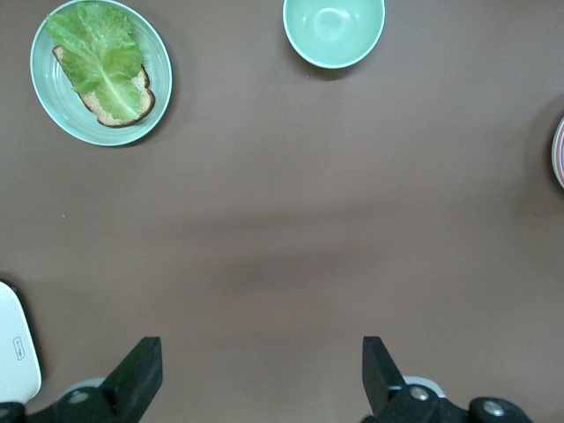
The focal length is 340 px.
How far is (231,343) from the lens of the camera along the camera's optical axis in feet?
1.968

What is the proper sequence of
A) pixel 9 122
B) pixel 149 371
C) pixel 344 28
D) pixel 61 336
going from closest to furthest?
pixel 149 371 < pixel 344 28 < pixel 9 122 < pixel 61 336

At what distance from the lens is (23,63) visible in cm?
50.5

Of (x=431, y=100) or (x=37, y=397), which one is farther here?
(x=37, y=397)

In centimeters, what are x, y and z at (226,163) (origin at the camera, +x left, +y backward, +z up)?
(9.2, -53.7, 8.1)

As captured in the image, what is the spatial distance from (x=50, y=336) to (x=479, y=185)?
77.3 cm

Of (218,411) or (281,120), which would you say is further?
(218,411)

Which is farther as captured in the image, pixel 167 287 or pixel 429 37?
pixel 167 287

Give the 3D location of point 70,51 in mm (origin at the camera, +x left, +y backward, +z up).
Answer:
(300, -473, 229)

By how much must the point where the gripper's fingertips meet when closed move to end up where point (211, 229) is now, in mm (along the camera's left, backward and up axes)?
(108, -393, 39)

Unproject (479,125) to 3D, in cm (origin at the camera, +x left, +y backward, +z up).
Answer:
(-30.5, -53.1, 14.0)

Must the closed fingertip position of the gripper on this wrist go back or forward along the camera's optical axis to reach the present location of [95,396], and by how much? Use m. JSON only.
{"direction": "back", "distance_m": 0.059}

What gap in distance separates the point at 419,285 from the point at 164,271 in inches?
17.05

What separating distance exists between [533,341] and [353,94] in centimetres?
54.1

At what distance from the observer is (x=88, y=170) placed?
537 mm

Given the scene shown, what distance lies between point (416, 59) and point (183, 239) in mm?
458

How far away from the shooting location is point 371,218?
55.8 cm

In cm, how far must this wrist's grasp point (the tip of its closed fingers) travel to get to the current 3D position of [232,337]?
46.7

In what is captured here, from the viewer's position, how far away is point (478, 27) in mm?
502

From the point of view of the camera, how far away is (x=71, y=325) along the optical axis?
590 mm

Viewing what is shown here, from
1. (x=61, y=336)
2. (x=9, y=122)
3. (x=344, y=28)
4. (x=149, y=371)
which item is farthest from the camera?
(x=61, y=336)

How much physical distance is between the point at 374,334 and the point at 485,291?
20.4 centimetres

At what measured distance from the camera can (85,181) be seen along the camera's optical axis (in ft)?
1.773

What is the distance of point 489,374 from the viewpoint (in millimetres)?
619

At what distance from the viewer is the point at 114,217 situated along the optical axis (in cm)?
55.3

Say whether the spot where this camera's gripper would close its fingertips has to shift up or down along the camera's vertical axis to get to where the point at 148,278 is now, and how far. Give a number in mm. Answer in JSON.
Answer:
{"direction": "down", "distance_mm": 45}

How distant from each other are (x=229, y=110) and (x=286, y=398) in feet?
1.692
